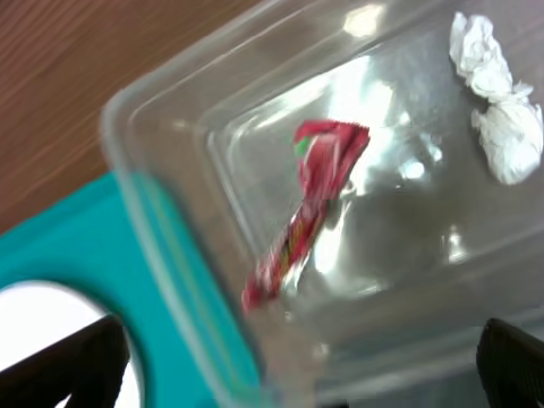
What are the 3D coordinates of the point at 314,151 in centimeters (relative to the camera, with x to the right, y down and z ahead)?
(2.9, -3.5, 24.6)

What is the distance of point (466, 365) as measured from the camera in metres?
0.255

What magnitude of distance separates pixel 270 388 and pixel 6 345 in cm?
25.9

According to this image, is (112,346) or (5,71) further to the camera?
(5,71)

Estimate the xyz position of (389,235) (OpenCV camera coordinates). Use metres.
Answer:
(0.086, 0.023, 0.262)

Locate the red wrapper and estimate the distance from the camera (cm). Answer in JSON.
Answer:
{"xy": [309, 204], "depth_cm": 23.6}

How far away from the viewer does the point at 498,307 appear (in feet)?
0.804

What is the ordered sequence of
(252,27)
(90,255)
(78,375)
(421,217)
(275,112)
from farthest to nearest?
1. (90,255)
2. (275,112)
3. (421,217)
4. (252,27)
5. (78,375)

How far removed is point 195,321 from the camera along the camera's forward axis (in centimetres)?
20.1

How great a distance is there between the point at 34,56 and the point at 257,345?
317mm

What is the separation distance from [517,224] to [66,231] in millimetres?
367

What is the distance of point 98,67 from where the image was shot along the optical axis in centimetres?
32.0

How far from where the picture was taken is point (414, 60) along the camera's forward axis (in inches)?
9.54

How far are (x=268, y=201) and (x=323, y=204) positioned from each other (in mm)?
58

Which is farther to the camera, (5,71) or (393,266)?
(5,71)

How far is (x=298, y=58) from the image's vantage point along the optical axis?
0.844ft

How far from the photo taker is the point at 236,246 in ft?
0.984

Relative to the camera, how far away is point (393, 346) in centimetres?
27.1

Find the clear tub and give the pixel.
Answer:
(158,215)
